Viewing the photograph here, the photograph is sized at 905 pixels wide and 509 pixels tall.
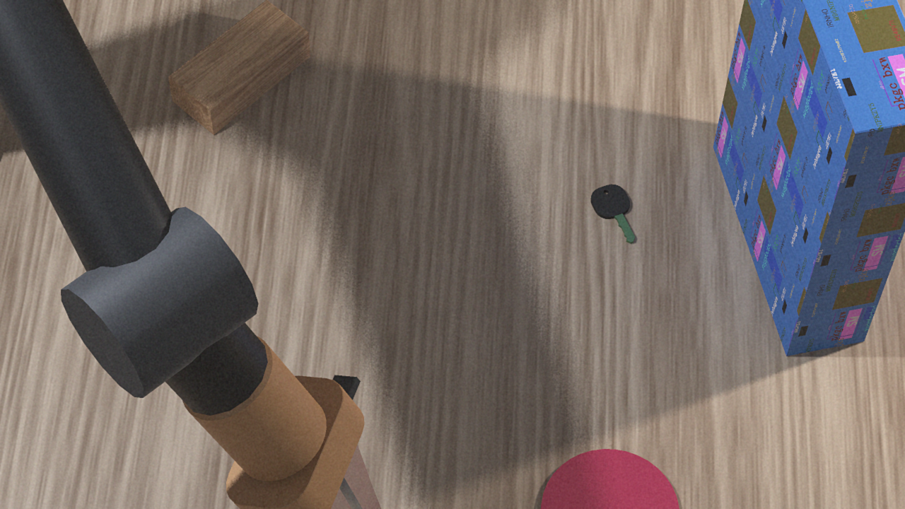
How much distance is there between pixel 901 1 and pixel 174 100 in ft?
1.959

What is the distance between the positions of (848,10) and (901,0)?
0.389 metres

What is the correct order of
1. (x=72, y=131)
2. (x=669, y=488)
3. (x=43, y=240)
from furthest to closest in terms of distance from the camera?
(x=43, y=240) > (x=669, y=488) > (x=72, y=131)

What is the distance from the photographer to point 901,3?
169.8 cm

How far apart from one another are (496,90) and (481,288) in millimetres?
184

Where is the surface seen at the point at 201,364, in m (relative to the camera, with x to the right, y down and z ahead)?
(-0.132, 0.058, 1.090)

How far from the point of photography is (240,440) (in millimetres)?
1138

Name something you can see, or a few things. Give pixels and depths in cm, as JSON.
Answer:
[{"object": "key", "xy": [613, 206], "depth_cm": 158.4}]

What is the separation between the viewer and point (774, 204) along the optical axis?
4.857 ft

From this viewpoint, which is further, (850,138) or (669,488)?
(669,488)

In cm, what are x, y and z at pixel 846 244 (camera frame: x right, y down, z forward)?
(26.6, -0.6, 139.8)

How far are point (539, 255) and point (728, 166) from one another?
0.530 feet

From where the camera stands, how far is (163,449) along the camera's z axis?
1473mm

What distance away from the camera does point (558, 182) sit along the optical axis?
159.9 cm

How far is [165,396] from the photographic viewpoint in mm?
1495

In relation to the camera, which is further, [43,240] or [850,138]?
[43,240]

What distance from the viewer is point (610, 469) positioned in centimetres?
146.5

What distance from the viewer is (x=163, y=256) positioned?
1.062 metres
